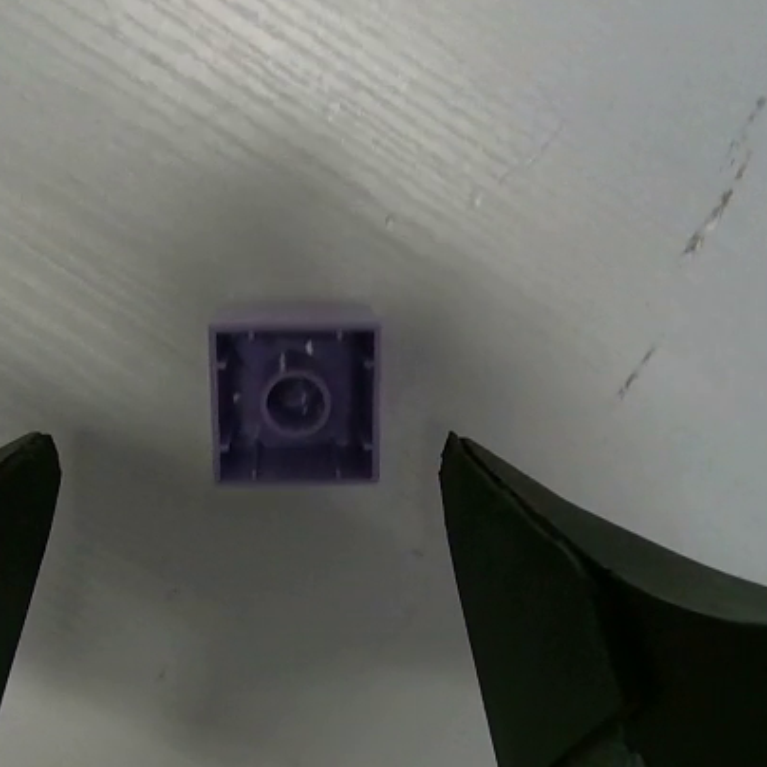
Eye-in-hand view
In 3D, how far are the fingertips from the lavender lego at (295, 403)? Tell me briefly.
Measured at the fingertips, my distance to the lavender lego at (295, 403) is 16 millimetres.
